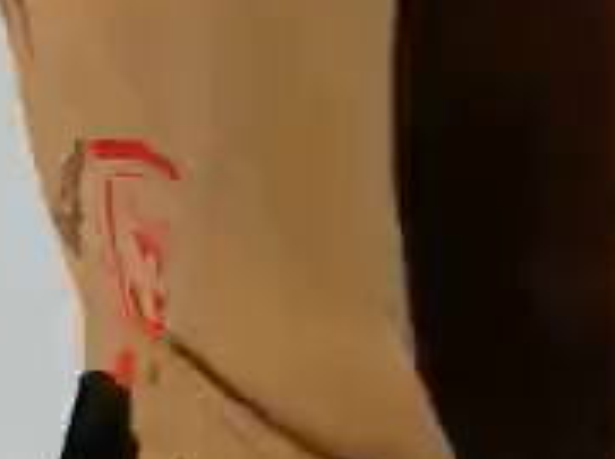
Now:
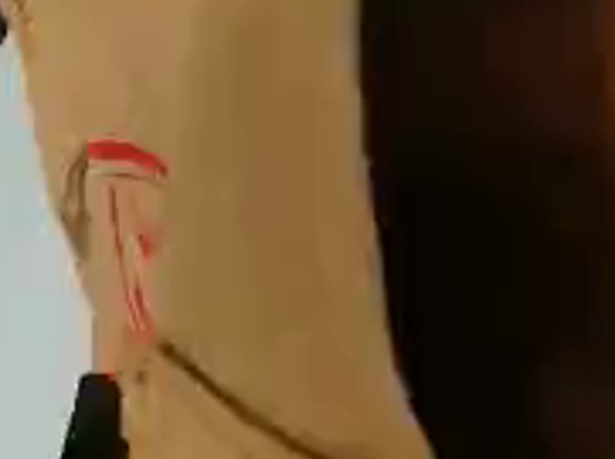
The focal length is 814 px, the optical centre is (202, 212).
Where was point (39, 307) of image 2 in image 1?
out of view
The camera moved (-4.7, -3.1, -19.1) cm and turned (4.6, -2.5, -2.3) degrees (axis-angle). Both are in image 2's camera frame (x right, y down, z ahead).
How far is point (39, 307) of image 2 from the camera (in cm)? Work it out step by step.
Match in image 1: out of view, so can't triangulate
Estimated depth ≈ 115.8 cm
